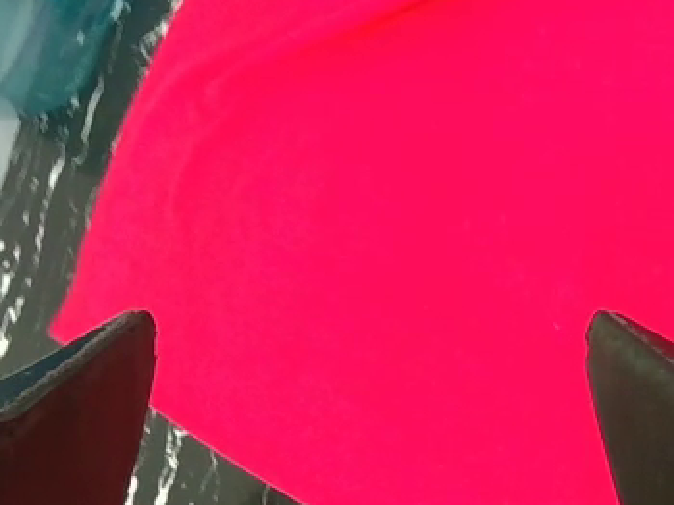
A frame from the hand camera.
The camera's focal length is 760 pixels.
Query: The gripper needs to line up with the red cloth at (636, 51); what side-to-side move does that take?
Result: 116 millimetres to the right
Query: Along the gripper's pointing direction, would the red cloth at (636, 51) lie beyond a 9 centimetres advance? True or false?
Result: True
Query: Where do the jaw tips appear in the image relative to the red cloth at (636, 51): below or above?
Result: Below
